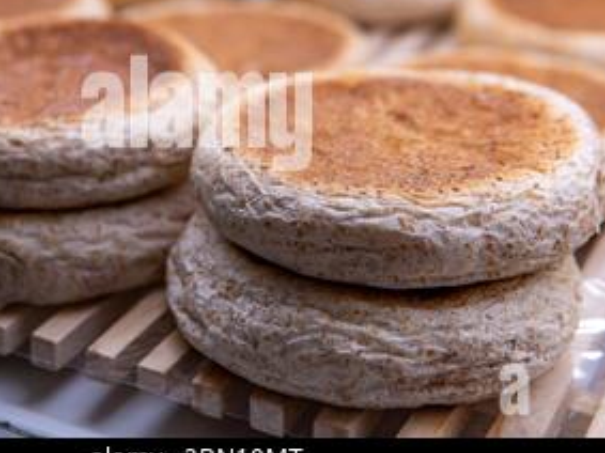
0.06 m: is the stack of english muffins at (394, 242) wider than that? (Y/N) Y
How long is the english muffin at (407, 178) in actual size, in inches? 3.9 in
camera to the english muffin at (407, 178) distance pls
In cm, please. 44.1 cm
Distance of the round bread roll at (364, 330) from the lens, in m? 0.435 m
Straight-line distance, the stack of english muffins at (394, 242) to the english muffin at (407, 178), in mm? 22 mm
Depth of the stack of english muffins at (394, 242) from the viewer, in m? 0.426 m
